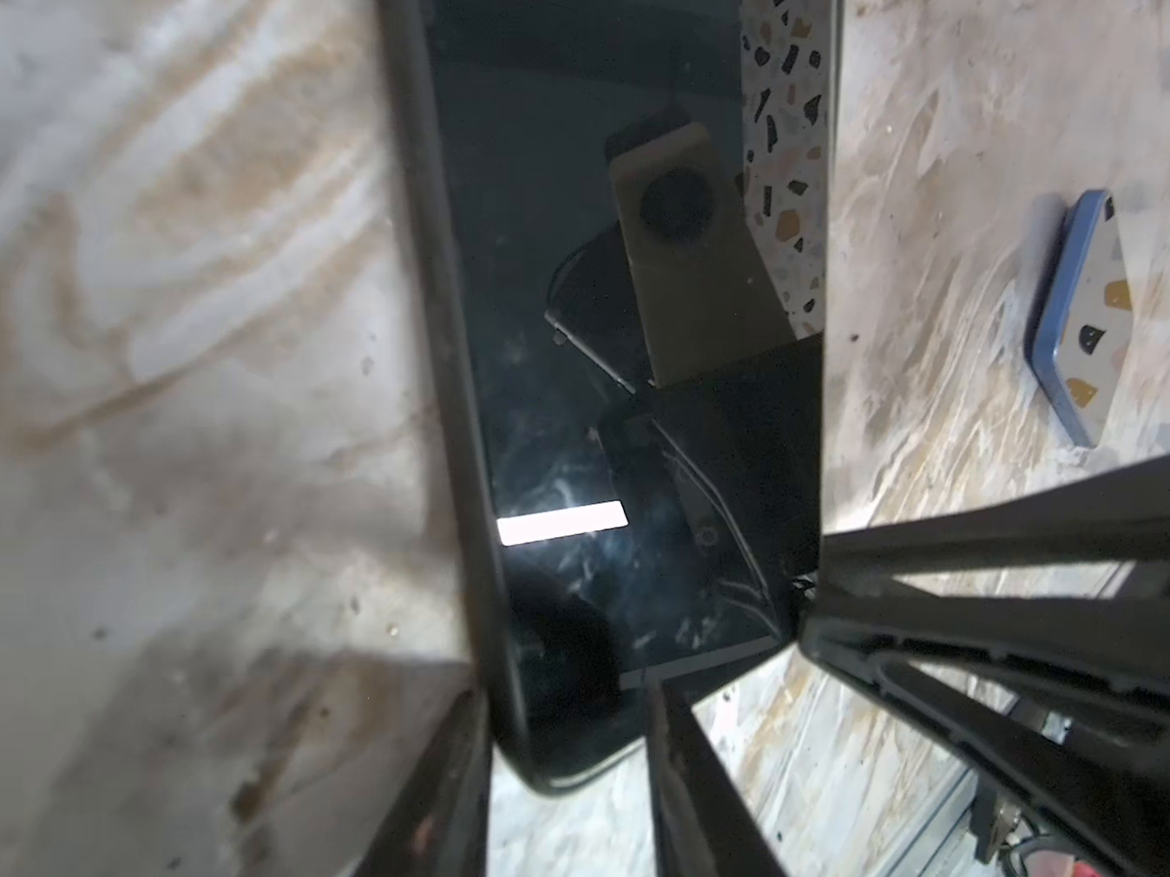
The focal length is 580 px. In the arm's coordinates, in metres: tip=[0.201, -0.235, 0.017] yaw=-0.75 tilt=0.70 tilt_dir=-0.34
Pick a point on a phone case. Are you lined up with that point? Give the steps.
Phone case: at (431, 295)
Going straight down, the gripper lands at: (548, 715)
Offset right in the picture ≈ -0.015 m
Offset up in the picture ≈ 0.064 m
Picture right, in the arm's axes = (cos(yaw), sin(yaw)) = (cos(-0.75), sin(-0.75)) = (0.732, -0.682)
Picture up, in the arm's axes = (-sin(yaw), cos(yaw)) = (0.682, 0.732)
Move = offset right * picture right + offset up * picture up = -0.015 * (0.732, -0.682) + 0.064 * (0.682, 0.732) = (0.033, 0.057) m
Goal = tip + move = (0.201, -0.235) + (0.033, 0.057) = (0.234, -0.178) m
Length of the move = sqrt(0.033^2 + 0.057^2) = 0.066 m
Lined up (within 0.02 m)? 0.066 >= 0.02, so no
